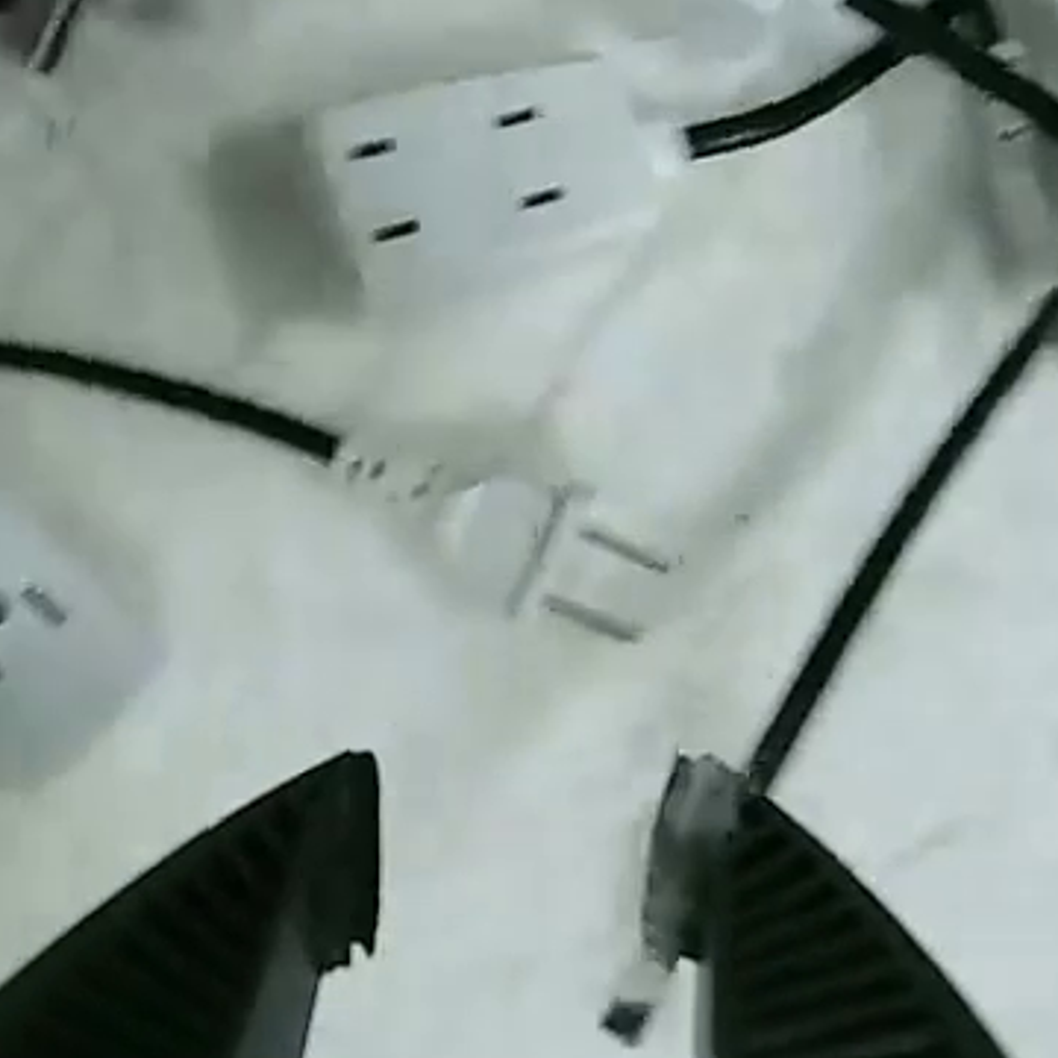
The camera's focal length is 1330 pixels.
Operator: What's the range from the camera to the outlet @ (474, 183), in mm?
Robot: 193 mm
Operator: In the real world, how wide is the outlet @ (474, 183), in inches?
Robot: 1.1 in
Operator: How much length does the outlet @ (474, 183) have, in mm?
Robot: 49 mm
